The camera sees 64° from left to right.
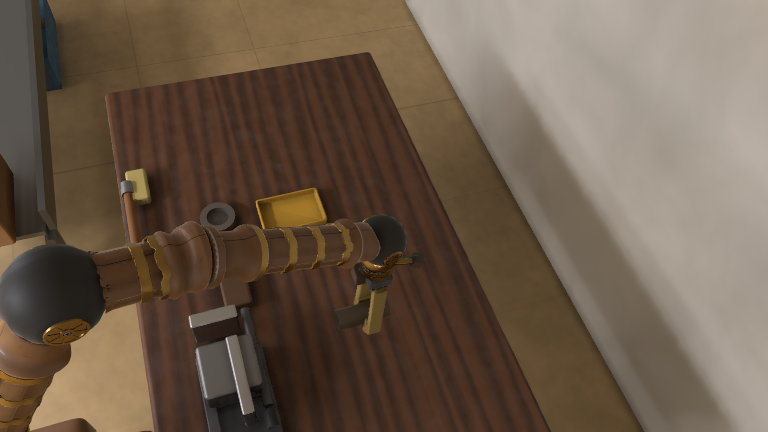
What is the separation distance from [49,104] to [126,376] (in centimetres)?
146.2

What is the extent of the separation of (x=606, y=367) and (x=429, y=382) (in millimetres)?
1234

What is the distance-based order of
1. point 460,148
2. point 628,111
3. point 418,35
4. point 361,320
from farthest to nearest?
point 418,35 > point 460,148 > point 628,111 > point 361,320

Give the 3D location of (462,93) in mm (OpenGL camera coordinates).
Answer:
(407, 635, -3190)

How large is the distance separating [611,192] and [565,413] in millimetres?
859

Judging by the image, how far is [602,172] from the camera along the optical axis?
2229 mm

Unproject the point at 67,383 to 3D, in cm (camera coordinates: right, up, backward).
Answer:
(-114.3, -60.5, -222.3)

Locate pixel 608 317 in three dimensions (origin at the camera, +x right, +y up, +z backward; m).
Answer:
(0.875, -0.395, -2.397)

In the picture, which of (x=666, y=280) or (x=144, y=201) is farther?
(x=666, y=280)

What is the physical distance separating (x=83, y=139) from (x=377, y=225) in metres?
2.243

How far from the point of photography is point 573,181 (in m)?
2.416

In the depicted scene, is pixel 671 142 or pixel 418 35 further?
pixel 418 35

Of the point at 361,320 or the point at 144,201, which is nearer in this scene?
the point at 361,320

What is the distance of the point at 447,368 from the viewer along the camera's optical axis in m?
1.561

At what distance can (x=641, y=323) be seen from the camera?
2.211 metres

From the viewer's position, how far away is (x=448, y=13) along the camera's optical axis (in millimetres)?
3136

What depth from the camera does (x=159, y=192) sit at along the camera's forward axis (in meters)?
1.768

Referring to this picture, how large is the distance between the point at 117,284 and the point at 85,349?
1.741m

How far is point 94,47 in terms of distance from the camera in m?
3.176

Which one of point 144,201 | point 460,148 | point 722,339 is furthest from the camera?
point 460,148

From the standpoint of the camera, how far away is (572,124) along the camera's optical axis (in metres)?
2.338

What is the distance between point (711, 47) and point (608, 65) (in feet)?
1.419

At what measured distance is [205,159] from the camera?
1851mm
